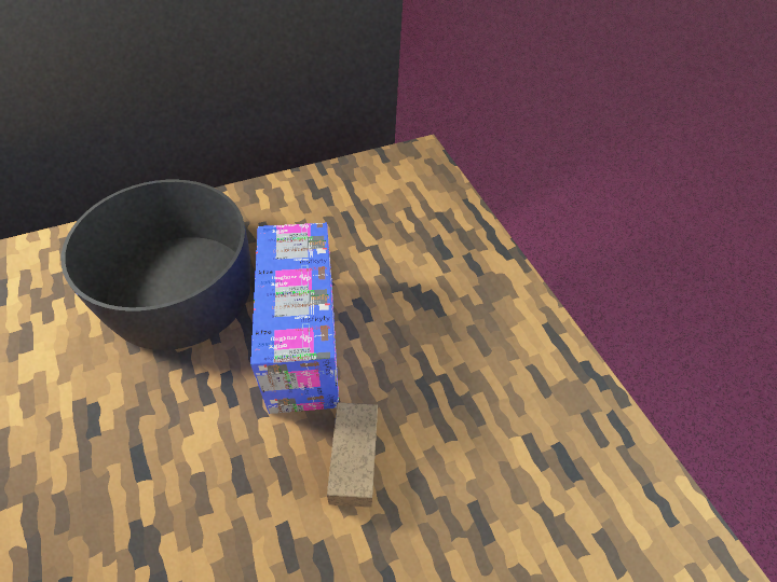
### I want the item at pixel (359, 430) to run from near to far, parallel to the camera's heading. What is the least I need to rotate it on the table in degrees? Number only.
0

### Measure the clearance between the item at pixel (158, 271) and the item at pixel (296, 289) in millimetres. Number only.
19

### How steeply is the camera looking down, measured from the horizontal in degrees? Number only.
54

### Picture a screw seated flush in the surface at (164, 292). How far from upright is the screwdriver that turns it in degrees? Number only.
0

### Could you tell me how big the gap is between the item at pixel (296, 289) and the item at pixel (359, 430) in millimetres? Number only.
10

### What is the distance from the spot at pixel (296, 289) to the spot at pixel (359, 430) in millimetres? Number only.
169

